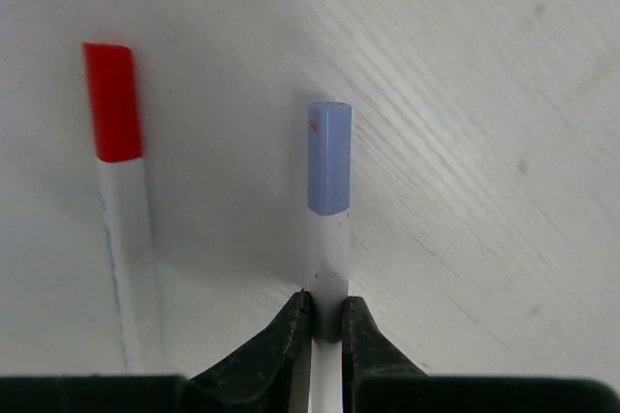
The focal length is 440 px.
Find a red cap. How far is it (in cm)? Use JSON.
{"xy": [109, 61], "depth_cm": 11.4}
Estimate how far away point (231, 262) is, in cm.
15.2
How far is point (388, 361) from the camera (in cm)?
8.8
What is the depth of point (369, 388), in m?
0.039
